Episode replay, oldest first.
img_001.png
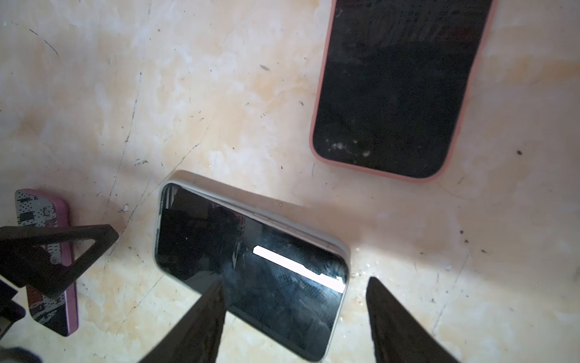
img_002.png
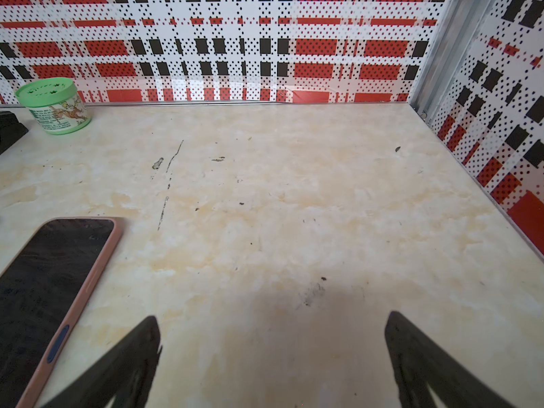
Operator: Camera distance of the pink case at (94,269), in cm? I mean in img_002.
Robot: 18.2
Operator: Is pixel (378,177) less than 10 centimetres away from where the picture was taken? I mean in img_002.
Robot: No.
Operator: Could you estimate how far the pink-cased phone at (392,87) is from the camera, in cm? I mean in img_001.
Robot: 10.5
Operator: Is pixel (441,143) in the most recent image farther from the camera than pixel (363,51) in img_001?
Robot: Yes.
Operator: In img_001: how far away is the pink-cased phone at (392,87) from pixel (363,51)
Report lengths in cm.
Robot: 2.4
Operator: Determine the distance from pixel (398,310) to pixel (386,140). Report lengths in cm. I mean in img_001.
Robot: 7.3
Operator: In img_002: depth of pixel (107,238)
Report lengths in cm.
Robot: 19.9
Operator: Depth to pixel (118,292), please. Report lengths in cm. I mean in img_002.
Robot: 18.1
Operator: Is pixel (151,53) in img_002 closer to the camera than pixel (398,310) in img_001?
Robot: No.
